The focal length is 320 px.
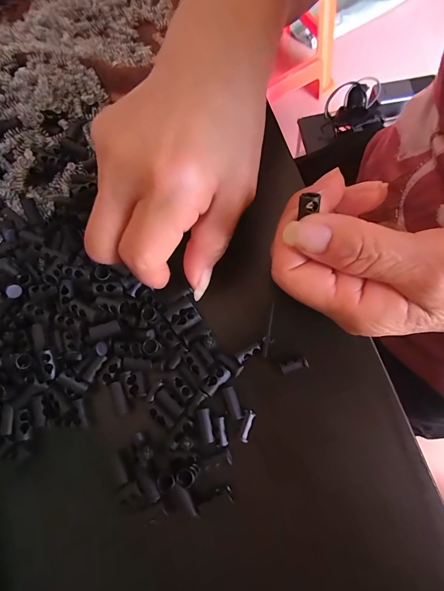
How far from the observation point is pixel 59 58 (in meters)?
0.247

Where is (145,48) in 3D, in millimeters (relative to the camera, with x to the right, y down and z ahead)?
(-62, -198, 258)

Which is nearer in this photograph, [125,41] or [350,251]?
[350,251]

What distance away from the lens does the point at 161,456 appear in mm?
186

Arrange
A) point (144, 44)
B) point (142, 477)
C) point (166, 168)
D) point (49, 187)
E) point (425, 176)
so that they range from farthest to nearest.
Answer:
1. point (425, 176)
2. point (144, 44)
3. point (49, 187)
4. point (142, 477)
5. point (166, 168)

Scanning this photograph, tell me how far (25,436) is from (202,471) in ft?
0.354

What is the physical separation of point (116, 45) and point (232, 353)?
0.265 m

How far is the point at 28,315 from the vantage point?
202 millimetres

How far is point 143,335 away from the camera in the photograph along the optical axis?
198 mm

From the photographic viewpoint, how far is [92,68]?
0.241 metres

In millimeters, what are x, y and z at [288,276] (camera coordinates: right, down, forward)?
(31, -9, 147)

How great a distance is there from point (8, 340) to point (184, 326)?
11.2 centimetres

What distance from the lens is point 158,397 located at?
0.611ft

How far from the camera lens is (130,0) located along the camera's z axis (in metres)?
0.278

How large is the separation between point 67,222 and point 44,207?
24mm

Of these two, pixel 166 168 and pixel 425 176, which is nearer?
pixel 166 168

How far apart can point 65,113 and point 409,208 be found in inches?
11.79

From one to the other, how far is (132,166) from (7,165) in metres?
0.177

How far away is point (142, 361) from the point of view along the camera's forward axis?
19.3 centimetres

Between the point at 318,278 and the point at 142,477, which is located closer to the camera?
the point at 318,278

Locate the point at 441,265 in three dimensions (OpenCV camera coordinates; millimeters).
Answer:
(83, -11, 122)

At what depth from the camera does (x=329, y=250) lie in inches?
5.42

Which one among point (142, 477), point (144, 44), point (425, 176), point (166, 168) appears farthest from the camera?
point (425, 176)
